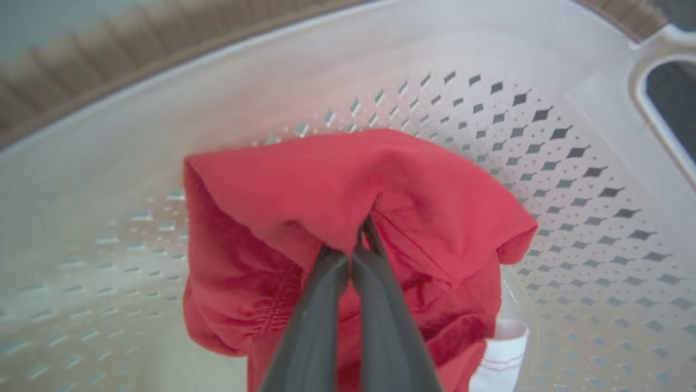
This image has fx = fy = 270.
The surface at (452, 47) sits 11.5 centimetres from the camera.
From the camera's viewpoint, the closer of the surface at (548, 14) and the surface at (524, 183) is the surface at (548, 14).
The range from the camera to the surface at (502, 89) is 12.9 centimetres.
The estimated depth of the surface at (443, 50) from the camera is 11.6 centimetres.
The direct distance between the surface at (571, 18) and the surface at (371, 80) works out to 8.1 centimetres.
In this image, the depth of the surface at (571, 18) is roughly 9.7 centimetres.
Measured from the camera, the surface at (371, 80) is 11.7 centimetres away.
Straight-line distance, the surface at (452, 47) to the surface at (502, 89): 3.5 centimetres.
